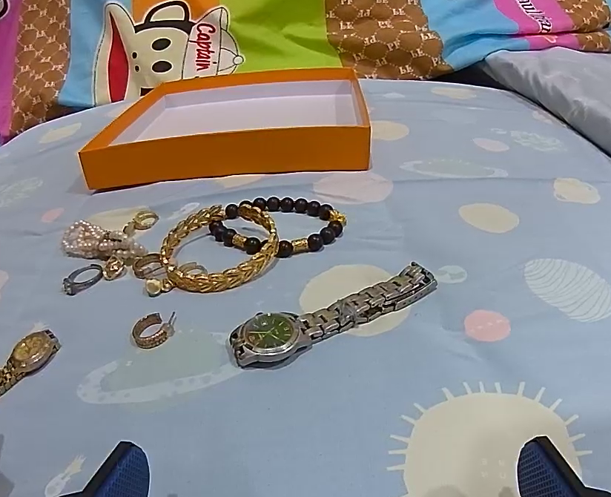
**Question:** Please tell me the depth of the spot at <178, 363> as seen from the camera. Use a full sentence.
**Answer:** The spot at <178, 363> lies at roughly 172 millimetres from the camera.

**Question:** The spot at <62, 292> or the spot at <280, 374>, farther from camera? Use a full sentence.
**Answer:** As for the spot at <62, 292> and the spot at <280, 374>, the farther away is the spot at <62, 292>.

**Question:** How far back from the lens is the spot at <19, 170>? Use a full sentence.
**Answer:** The scene depth at the spot at <19, 170> is 388 millimetres.

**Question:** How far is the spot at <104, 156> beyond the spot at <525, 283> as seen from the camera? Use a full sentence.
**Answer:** With the spot at <525, 283> set to zero depth, the spot at <104, 156> sits at 103 millimetres.

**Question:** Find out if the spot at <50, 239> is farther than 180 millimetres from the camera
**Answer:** yes

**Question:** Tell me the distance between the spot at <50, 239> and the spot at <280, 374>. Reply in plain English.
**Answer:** Straight-line distance, the spot at <50, 239> to the spot at <280, 374>: 197 millimetres.

